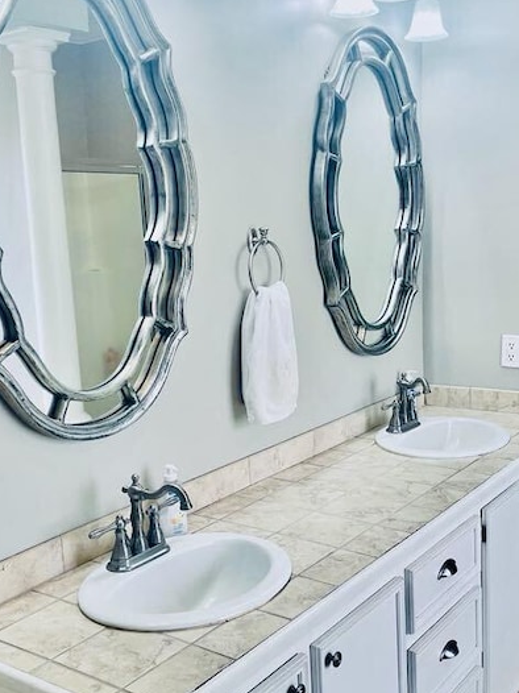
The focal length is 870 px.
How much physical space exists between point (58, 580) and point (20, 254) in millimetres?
657

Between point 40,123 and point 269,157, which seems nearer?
point 40,123

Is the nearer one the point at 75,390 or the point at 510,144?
the point at 75,390

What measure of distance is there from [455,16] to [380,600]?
208 centimetres

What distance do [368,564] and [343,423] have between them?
95cm

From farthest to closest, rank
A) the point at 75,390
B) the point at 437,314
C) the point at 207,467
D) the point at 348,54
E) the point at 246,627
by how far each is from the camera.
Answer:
the point at 437,314 → the point at 348,54 → the point at 207,467 → the point at 75,390 → the point at 246,627

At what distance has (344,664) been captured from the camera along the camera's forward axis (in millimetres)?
1673

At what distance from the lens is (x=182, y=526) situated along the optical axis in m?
1.92

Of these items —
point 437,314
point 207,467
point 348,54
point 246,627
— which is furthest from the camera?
point 437,314

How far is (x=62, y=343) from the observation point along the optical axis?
1.80 meters

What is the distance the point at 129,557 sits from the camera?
175 cm

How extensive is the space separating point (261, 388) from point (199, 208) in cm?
48

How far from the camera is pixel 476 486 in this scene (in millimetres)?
2223

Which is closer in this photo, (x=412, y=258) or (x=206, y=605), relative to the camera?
(x=206, y=605)

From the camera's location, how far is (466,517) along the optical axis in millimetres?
2134

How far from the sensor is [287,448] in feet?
8.04

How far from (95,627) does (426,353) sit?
195 centimetres

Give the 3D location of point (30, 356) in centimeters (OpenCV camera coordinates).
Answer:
(-45, 2, 170)

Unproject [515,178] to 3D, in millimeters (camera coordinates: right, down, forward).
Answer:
(852, -557, 2945)

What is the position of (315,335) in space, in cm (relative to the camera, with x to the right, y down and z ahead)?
(16, -3, 258)

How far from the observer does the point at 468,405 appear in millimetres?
3111

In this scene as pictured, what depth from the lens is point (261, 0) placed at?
2.28 m

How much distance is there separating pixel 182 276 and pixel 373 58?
119cm
